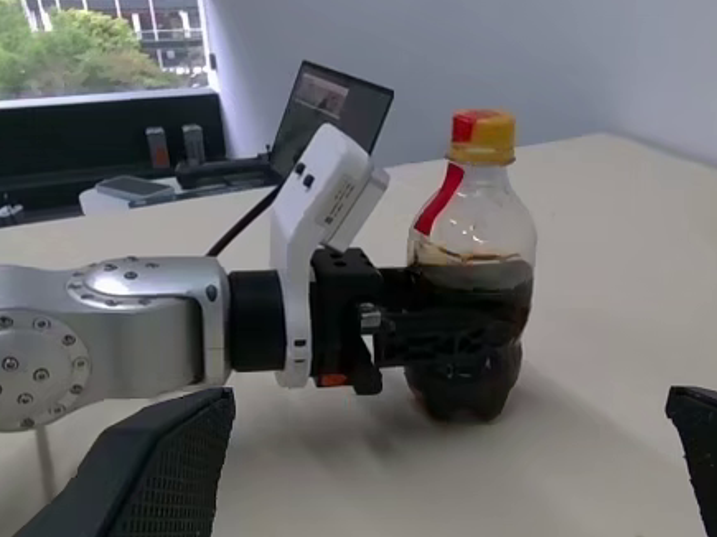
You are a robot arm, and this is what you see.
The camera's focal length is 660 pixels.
How wide is the orange-yellow cap, so I know how far to open the claw? A rough figure will do. 30 mm
